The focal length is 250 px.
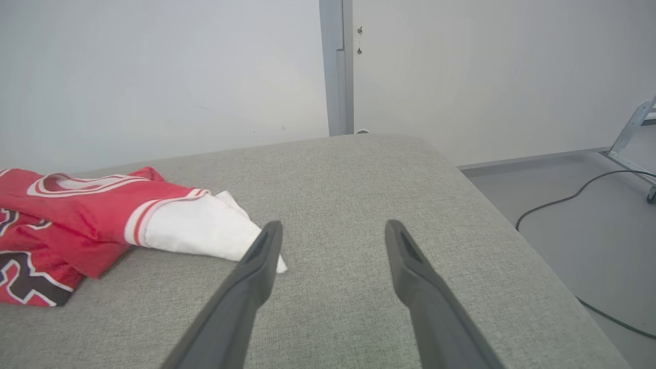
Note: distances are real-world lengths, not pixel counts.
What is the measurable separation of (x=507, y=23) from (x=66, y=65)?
0.87 metres

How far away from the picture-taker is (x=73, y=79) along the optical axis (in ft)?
1.39

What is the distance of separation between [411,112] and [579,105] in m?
0.55

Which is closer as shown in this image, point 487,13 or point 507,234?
point 507,234

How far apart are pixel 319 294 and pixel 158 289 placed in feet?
0.43

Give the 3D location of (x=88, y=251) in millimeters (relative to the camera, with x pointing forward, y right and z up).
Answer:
(194, -192, -55)

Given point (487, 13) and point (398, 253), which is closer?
point (398, 253)

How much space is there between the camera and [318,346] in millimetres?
164

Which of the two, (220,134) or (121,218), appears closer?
(121,218)

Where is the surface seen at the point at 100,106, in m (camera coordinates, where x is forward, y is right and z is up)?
(0.454, -0.426, 0.144)

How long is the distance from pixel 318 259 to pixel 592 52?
90.3cm

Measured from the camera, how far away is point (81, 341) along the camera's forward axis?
173mm

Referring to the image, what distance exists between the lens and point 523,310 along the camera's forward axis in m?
0.18

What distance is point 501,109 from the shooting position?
66.7 cm

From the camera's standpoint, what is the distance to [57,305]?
0.19 m

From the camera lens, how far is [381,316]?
177mm

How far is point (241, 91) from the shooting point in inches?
19.09
